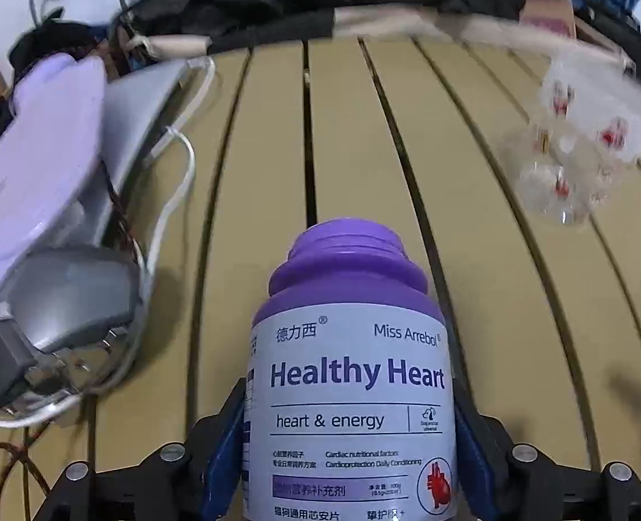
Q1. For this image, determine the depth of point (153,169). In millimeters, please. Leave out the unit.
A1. 223

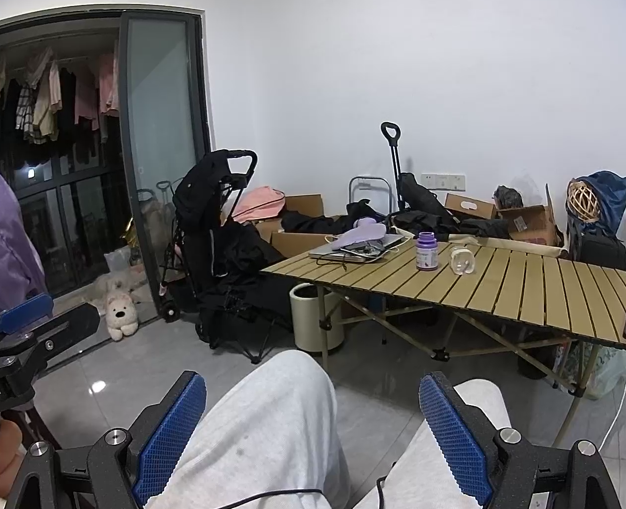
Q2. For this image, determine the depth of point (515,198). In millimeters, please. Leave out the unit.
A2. 1143

